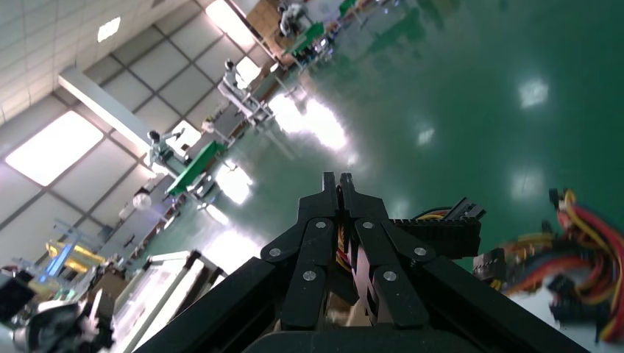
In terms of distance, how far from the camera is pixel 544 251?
1.227ft

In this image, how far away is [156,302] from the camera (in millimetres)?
1152

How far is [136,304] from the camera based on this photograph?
140.6 centimetres

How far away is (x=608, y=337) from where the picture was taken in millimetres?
322

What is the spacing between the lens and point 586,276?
1.150 feet

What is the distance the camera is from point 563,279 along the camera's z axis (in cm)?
35.9

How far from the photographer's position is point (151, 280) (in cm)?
148.8

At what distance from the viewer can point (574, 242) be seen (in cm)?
36.2

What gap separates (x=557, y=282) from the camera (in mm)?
362
